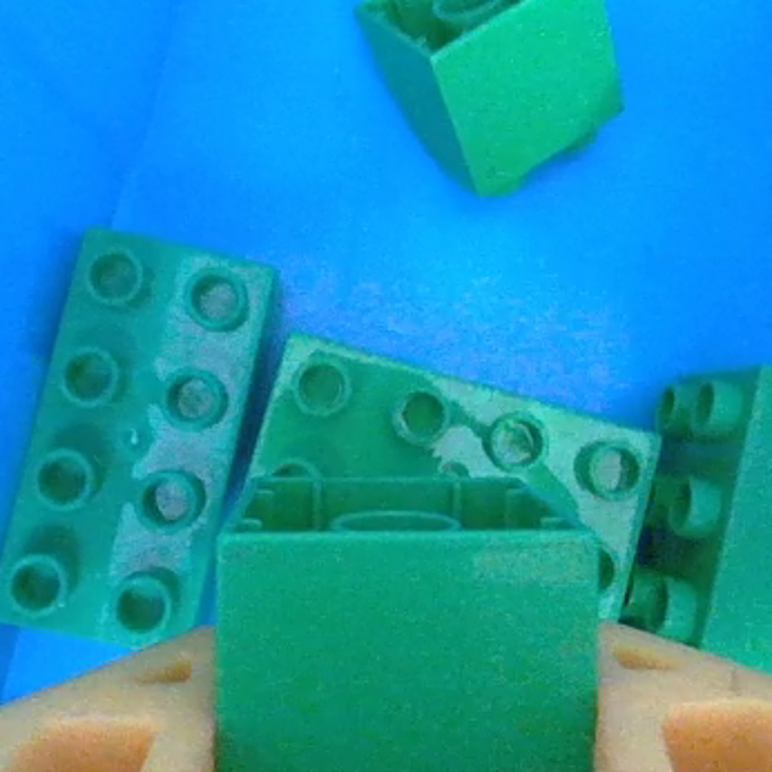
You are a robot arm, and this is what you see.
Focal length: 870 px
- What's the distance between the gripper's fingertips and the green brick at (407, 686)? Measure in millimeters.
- 25 mm
